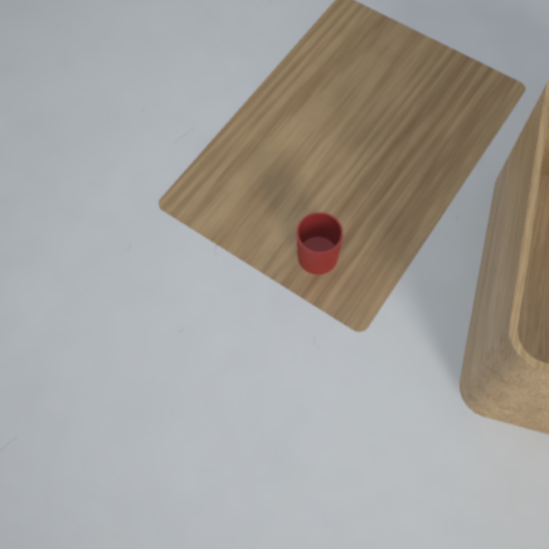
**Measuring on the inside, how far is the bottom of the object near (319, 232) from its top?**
0.037 meters

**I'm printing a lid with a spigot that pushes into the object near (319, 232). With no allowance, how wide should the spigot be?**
0.032 meters

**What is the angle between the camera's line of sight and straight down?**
24°

